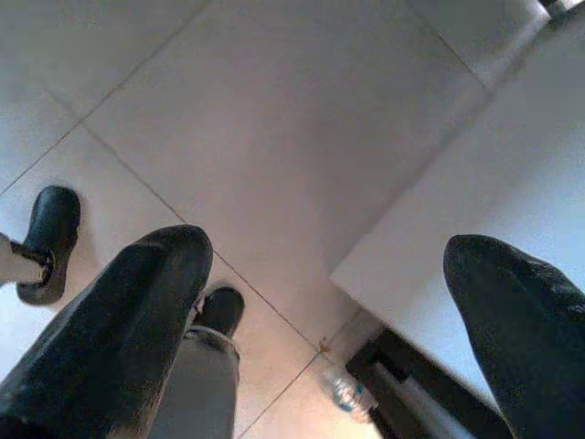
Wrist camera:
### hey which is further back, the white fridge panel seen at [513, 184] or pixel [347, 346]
Pixel [347, 346].

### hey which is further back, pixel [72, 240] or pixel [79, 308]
Pixel [72, 240].

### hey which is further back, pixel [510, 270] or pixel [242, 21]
Pixel [242, 21].

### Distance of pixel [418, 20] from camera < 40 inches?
Yes.

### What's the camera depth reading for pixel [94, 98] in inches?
23.9 inches.

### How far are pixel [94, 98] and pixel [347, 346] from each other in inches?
24.1 inches.

